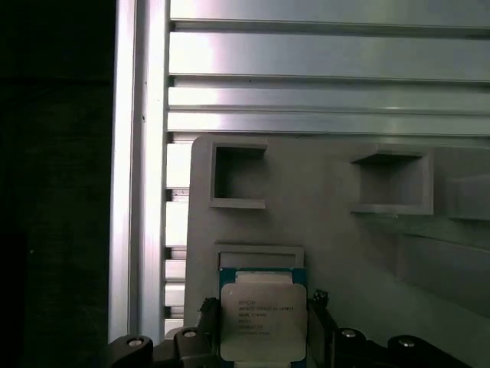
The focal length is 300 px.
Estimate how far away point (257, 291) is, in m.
0.15
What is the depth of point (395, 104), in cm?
21.6
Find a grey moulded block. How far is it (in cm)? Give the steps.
Pixel: (395, 172)
Edges: (359, 179), (432, 179)
Apparent size = 432 - 359 = 73 px
True size: about 4.7 cm
Depth = focal length * true size / apparent size = 300 * 4.7 / 73 = 19.3 cm
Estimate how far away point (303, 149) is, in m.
0.21
